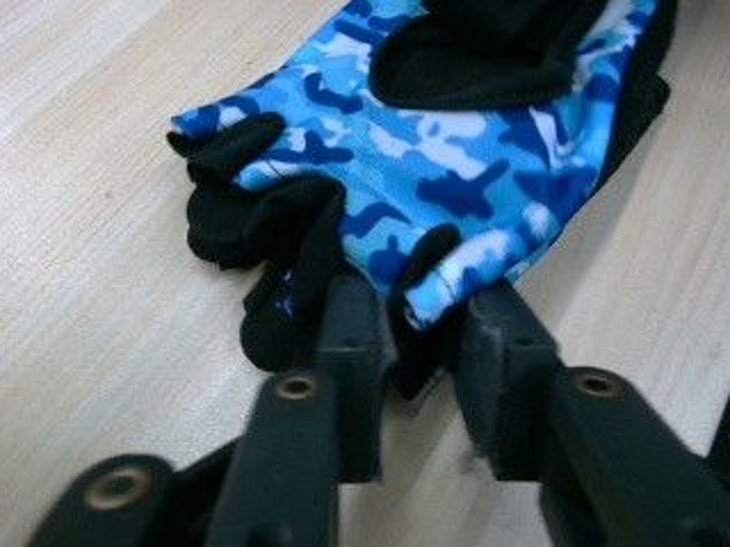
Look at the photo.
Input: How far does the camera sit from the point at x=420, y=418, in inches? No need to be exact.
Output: About 4 in from the camera.
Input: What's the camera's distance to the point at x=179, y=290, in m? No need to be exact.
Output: Around 0.12 m.
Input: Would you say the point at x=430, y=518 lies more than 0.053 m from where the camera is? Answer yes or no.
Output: Yes.
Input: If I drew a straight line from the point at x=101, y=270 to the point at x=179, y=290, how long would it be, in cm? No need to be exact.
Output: Straight line: 2 cm.
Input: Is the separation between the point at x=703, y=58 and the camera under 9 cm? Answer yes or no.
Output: No.
